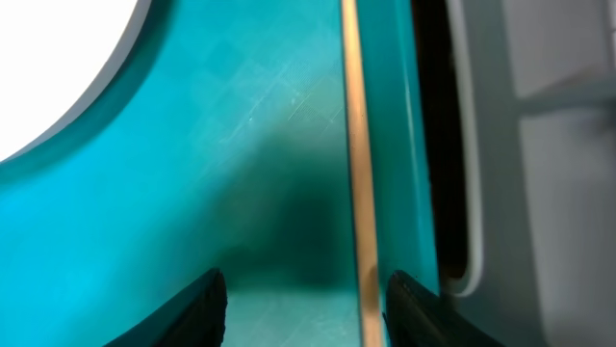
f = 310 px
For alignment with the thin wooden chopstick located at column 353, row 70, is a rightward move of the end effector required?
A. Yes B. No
A

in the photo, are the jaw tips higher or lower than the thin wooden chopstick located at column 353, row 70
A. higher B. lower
B

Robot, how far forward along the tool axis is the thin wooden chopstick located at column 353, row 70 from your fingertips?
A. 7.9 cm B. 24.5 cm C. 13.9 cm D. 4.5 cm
D

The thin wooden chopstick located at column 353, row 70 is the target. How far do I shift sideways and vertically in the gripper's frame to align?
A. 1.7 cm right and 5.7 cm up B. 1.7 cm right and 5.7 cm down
A

